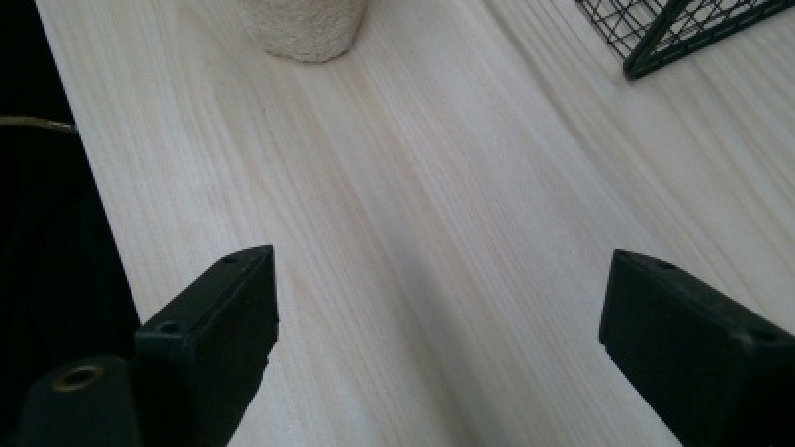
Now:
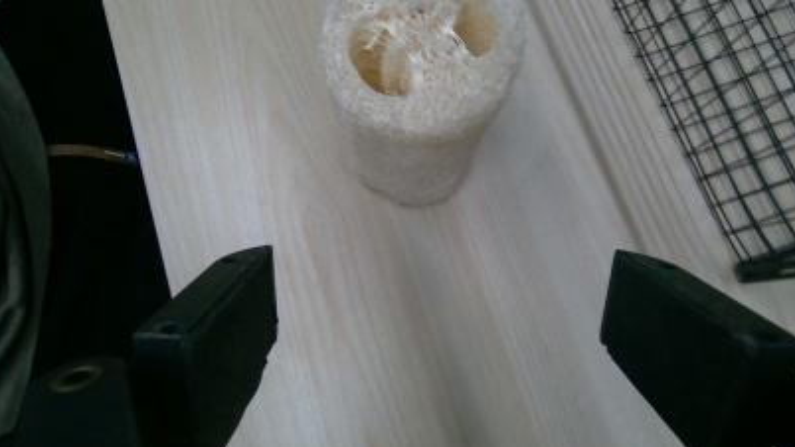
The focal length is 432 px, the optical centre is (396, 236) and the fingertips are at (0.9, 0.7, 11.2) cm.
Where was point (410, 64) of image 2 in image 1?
out of view
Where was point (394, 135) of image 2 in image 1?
out of view
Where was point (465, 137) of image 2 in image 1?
out of view
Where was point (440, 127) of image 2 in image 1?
out of view
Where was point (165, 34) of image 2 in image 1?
out of view
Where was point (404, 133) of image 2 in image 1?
out of view
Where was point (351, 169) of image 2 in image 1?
[254, 38]
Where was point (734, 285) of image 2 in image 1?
[627, 89]
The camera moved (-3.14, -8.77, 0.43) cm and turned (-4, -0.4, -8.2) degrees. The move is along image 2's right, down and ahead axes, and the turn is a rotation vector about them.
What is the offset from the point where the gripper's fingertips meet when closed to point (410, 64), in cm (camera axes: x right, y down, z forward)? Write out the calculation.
In image 1: out of view, so can't triangulate
Depth by eye ~ 12.7 cm
Right of the camera = (x - centre x) * depth / focal length = (410 - 396) * 12.7 / 432 = 0.4 cm
Down from the camera = (y - centre y) * depth / focal length = (64 - 236) * 12.7 / 432 = -5.1 cm
From the fingertips = (right, down, depth) - fingertips = (0.4, -5.1, 12.7) - (0.9, 0.7, 11.2) = (-0.5, -5.8, 1.5) cm
Between the fingers? no
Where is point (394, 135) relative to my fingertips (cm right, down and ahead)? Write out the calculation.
In image 1: out of view, so can't triangulate
Depth by eye ~ 13.0 cm
Right of the camera = (x - centre x) * depth / focal length = (394 - 396) * 13.0 / 432 = -0.1 cm
Down from the camera = (y - centre y) * depth / focal length = (135 - 236) * 13.0 / 432 = -3.0 cm
From the fingertips = (right, down, depth) - fingertips = (-0.1, -3.0, 13.0) - (0.9, 0.7, 11.2) = (-1.0, -3.7, 1.8) cm
Between the fingers? no
